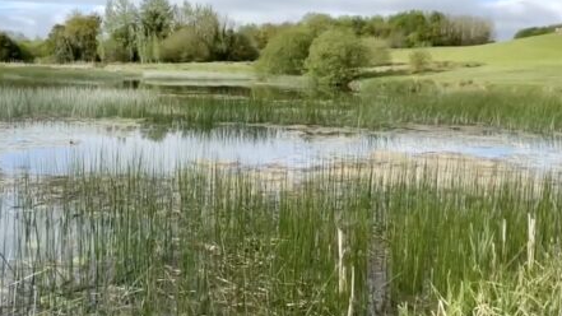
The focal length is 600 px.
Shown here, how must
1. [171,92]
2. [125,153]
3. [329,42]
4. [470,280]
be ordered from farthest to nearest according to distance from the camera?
[329,42]
[171,92]
[125,153]
[470,280]

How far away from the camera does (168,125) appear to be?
1404 cm

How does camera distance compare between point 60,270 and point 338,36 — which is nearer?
point 60,270

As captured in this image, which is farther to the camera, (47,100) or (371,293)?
(47,100)

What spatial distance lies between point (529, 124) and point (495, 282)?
12.7m

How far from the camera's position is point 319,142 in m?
12.0

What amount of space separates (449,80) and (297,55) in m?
9.89

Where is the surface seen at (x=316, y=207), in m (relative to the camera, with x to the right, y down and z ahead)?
(0.33, 0.45, 5.89)

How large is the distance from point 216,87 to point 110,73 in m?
18.3

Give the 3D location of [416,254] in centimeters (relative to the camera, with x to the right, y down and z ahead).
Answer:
(101, 71, 476)

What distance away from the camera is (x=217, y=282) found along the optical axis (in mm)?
4520

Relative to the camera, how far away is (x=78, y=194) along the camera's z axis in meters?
6.95

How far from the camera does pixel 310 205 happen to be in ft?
17.9

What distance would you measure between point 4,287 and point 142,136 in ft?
26.2

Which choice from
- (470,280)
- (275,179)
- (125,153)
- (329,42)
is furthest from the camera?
(329,42)

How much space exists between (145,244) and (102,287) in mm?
669

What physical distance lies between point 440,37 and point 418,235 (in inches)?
3063

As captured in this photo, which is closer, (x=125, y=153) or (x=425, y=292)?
(x=425, y=292)

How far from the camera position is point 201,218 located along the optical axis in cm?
573

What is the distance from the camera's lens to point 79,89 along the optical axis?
21.0 meters

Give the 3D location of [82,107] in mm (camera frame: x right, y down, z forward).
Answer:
(-5522, -1404, 16240)

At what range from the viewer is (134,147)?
10838 millimetres

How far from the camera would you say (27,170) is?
798 cm
